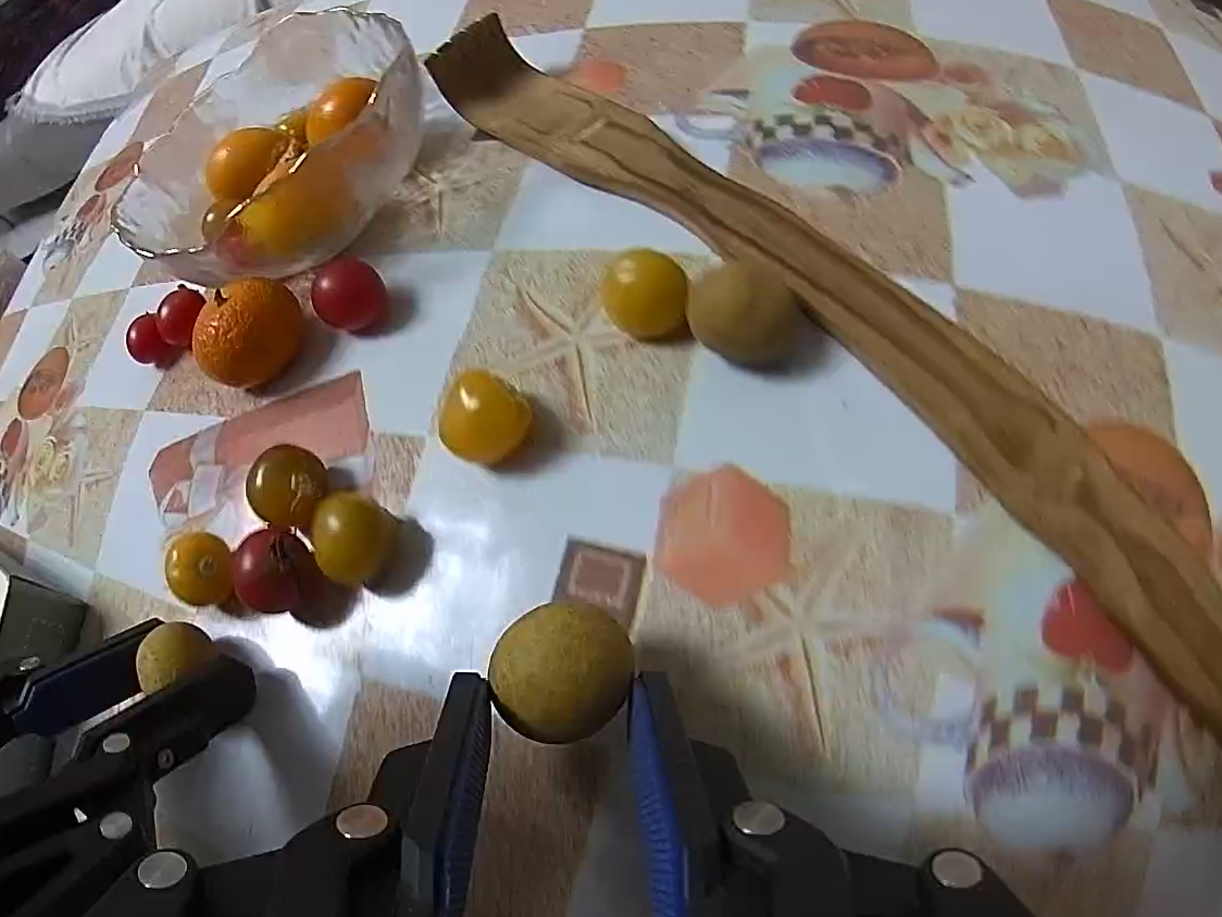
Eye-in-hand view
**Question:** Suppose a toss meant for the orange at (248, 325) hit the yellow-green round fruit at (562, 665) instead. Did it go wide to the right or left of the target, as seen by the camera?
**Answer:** Right

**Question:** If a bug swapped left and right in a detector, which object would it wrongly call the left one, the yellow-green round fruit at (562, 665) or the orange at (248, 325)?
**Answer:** The yellow-green round fruit

